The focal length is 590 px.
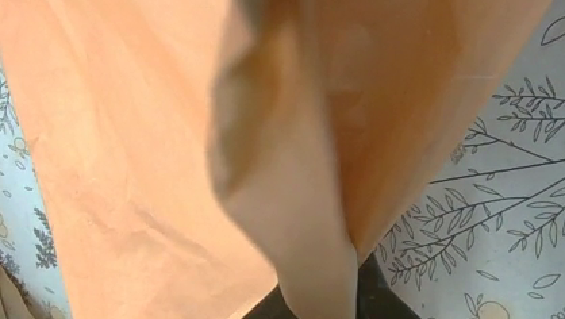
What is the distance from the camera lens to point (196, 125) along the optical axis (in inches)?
7.06

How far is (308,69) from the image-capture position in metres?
0.16

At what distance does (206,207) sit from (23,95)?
93mm

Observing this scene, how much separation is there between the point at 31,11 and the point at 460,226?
0.549ft

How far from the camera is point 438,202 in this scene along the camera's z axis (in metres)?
0.18

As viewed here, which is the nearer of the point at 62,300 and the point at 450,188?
the point at 450,188

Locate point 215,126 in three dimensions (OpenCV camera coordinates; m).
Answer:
(-0.018, -0.009, 0.168)

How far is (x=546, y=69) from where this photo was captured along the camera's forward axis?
0.16 metres

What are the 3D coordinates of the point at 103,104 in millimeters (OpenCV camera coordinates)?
(-61, -19, 208)

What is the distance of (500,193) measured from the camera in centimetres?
17.3

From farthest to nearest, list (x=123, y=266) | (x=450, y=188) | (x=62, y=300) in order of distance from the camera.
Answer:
1. (x=62, y=300)
2. (x=123, y=266)
3. (x=450, y=188)

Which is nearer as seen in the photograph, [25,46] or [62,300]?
[25,46]

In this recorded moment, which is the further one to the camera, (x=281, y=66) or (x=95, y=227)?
(x=95, y=227)

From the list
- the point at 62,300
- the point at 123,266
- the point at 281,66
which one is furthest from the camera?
the point at 62,300

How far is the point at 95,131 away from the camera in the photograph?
0.698ft

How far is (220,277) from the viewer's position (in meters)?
0.19

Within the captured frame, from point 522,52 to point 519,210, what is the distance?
4.7 cm

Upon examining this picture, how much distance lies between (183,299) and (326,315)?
12.3cm

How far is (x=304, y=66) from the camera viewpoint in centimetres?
16.0

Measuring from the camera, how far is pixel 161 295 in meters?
0.21

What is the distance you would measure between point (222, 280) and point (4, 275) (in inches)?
7.35

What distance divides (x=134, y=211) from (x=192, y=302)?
0.123ft

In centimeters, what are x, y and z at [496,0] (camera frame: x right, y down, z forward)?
(5.5, -4.1, 14.7)
